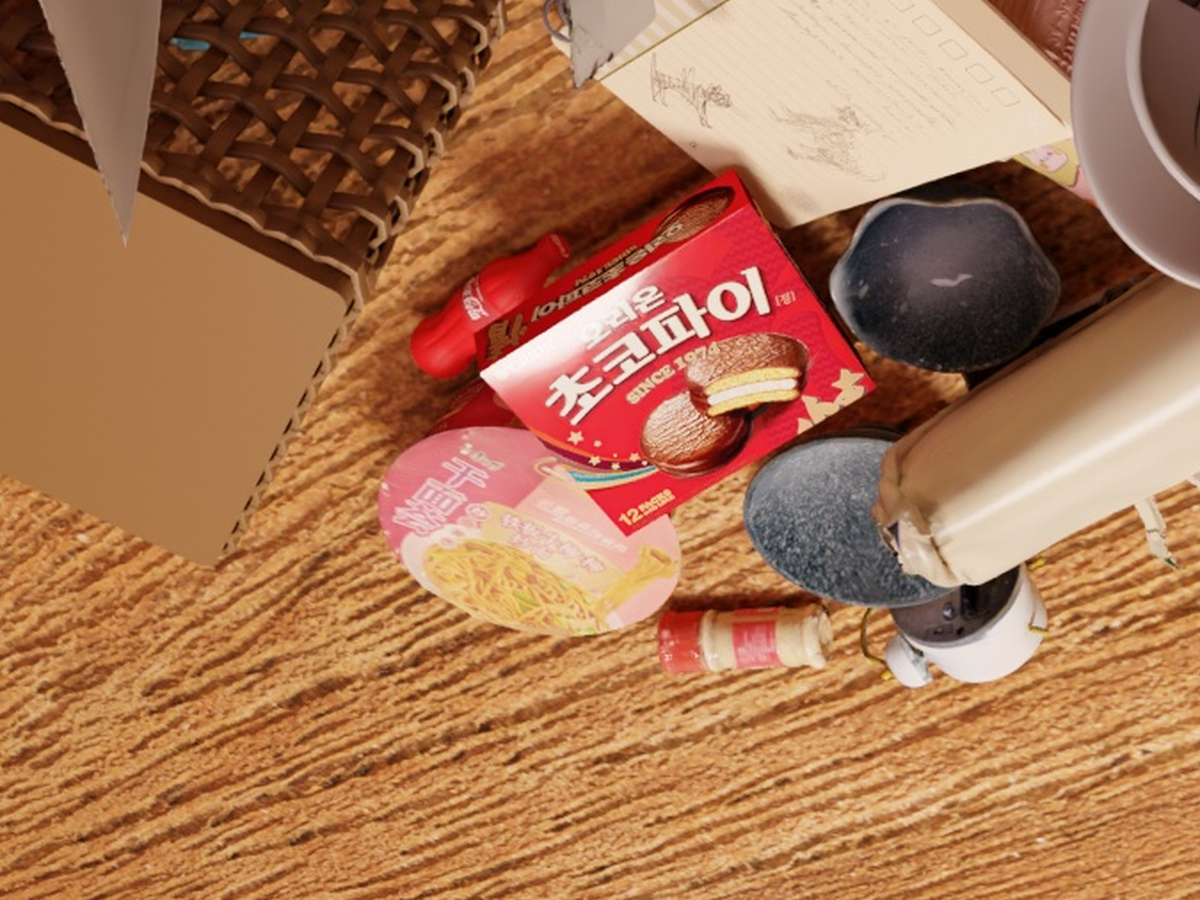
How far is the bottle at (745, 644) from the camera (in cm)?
104.3
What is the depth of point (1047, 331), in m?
0.816
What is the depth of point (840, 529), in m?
0.891
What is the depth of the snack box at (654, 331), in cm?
81.6
